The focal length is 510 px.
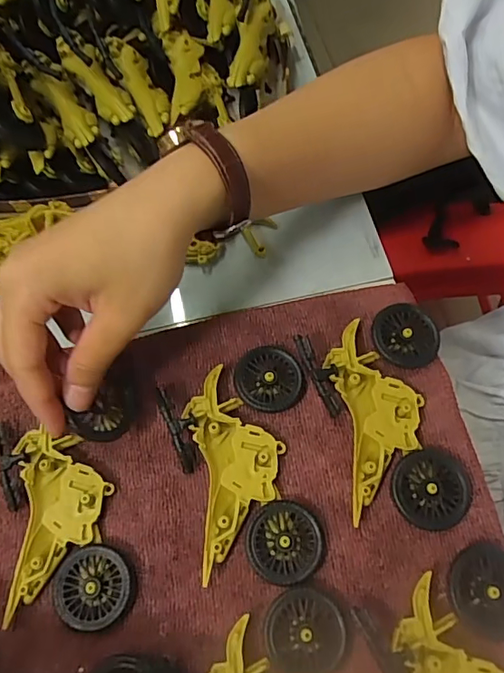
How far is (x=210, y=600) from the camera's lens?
0.810 ft

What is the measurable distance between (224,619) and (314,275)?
0.650ft

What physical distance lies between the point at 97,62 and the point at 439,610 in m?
0.38

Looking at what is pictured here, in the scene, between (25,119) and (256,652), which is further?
(25,119)

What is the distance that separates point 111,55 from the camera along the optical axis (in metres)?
0.34

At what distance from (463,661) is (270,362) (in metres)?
0.17

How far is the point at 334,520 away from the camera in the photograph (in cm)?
25.7

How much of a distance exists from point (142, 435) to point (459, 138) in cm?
25.4

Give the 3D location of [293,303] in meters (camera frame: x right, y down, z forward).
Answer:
(0.025, -0.020, 0.315)

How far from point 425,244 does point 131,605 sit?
1.875 ft

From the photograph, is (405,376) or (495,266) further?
(495,266)

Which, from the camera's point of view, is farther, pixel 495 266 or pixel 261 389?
pixel 495 266

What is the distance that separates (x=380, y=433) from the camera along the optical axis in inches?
10.57

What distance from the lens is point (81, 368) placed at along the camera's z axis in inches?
9.38

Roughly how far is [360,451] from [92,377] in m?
0.14

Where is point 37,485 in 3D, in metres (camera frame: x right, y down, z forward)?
(-0.111, 0.078, 0.267)

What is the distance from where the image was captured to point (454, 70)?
0.26m

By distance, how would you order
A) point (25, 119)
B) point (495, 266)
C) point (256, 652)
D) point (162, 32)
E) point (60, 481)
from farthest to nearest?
point (495, 266), point (162, 32), point (25, 119), point (60, 481), point (256, 652)

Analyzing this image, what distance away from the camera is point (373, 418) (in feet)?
0.89

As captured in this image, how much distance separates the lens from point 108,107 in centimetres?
32.0

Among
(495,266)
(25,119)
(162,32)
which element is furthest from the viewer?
(495,266)

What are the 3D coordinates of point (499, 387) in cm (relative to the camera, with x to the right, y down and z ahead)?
(18.1, 3.8, 37.6)

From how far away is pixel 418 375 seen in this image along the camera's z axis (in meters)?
0.28
